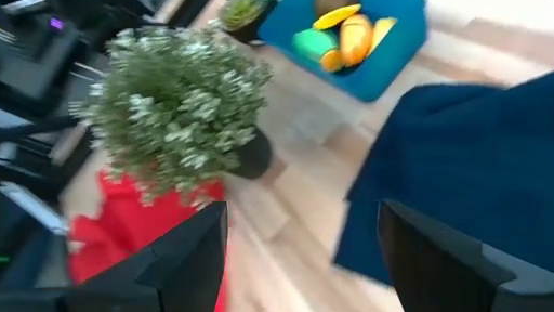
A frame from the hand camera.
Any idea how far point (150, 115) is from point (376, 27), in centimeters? 27.0 cm
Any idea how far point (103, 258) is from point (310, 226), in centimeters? 38.0 cm
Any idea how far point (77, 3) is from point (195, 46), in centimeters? 29.4 cm
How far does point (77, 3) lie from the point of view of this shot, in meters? 0.479 m
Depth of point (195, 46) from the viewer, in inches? 12.0 in
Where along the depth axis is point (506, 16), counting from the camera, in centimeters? 34.8 cm
